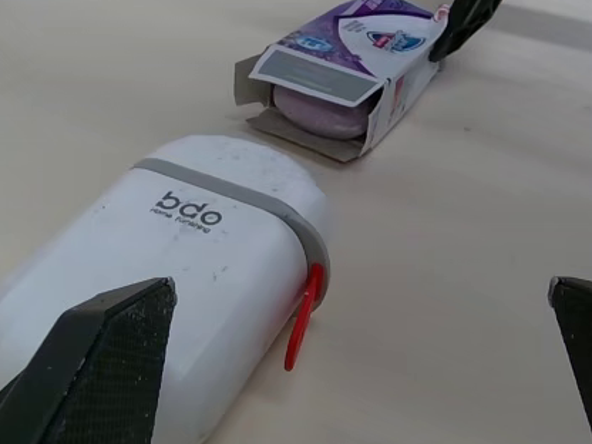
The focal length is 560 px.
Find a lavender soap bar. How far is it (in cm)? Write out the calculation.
Location: (319, 111)
Endpoints: (275, 107), (368, 122)
Size in pixels = √((368 − 275)² + (122 − 107)²) = 94 px
True size ≈ 4.3 cm
Distance from the camera = focal length × true size / size in pixels = 560 × 4.3 / 94 = 25.6 cm
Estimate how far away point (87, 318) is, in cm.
7.5
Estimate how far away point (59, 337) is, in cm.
7.1
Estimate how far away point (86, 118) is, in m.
0.254
